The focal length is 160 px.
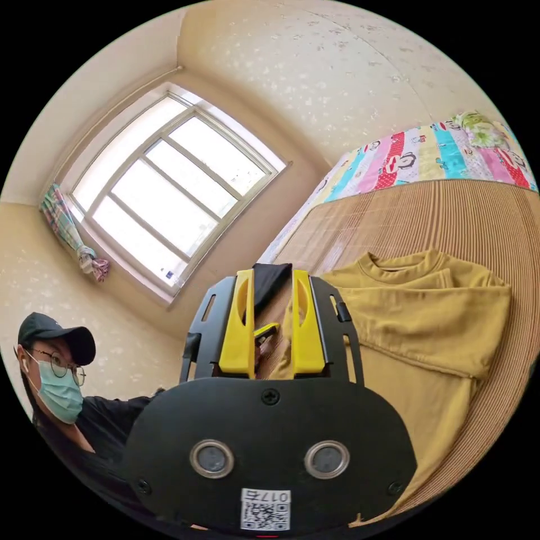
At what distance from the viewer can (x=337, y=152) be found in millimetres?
1171

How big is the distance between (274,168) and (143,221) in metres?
1.46

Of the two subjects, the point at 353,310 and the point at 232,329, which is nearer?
the point at 232,329

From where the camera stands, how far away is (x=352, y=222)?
1.832 feet

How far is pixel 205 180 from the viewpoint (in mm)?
1318

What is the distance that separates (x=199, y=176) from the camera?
1291 millimetres

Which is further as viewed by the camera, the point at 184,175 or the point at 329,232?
the point at 184,175

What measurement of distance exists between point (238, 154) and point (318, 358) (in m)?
1.93

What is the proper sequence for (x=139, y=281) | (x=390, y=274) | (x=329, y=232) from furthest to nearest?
1. (x=139, y=281)
2. (x=329, y=232)
3. (x=390, y=274)

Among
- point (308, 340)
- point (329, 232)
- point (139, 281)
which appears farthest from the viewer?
point (139, 281)

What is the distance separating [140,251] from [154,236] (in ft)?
0.70

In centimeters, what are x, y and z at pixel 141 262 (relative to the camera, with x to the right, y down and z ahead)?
(-126.8, -12.8, 124.4)

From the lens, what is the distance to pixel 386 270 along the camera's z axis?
13.39 inches

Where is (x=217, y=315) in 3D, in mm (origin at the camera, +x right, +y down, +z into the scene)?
(-28, 22, 80)

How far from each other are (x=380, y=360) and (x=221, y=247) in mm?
1366

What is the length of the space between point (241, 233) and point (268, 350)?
3.689ft

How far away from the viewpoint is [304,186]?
1463mm

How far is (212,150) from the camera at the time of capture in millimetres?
1283

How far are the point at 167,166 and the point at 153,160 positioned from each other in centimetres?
18.9

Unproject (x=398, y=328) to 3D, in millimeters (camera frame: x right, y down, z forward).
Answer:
(258, 106, 238)

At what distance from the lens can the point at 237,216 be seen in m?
1.35

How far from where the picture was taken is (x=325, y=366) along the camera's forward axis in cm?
6.0

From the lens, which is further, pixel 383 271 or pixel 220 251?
pixel 220 251
